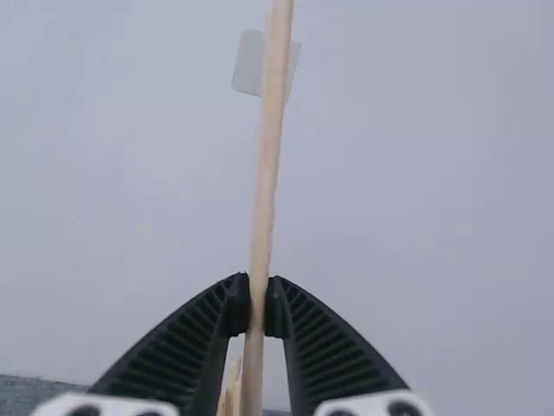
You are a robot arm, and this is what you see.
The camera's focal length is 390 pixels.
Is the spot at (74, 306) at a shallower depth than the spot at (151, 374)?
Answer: No.
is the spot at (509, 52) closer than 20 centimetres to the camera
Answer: No.
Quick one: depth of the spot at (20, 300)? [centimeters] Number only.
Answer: 41.0
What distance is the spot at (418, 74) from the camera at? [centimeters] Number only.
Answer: 38.0
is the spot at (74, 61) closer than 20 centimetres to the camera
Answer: No.
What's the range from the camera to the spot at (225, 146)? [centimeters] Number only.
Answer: 38.4
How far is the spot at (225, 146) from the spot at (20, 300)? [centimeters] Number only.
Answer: 27.1
